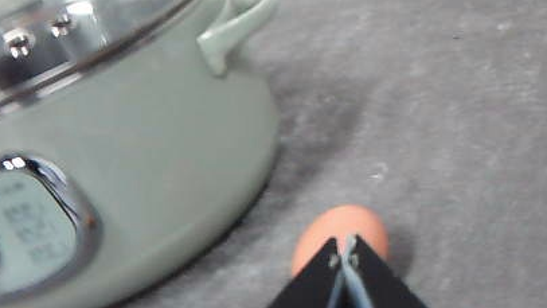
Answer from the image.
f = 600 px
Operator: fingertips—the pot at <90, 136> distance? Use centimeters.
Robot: I'd put it at 20.2 centimeters.
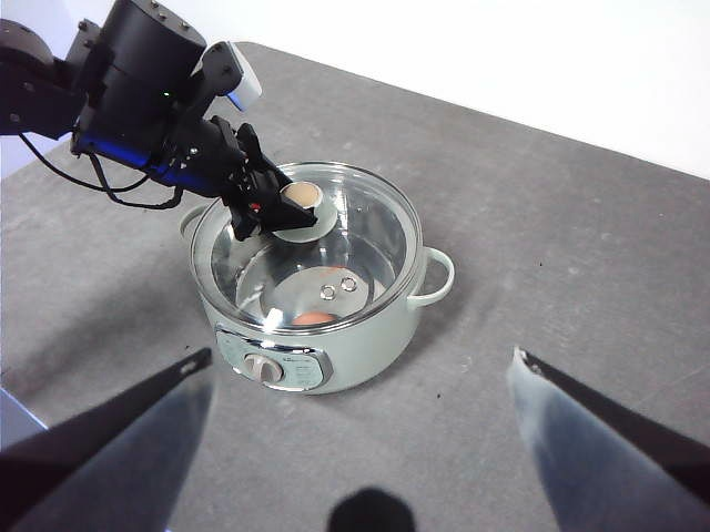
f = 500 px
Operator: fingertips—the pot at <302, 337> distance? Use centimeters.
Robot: I'd put it at 32.0 centimeters.
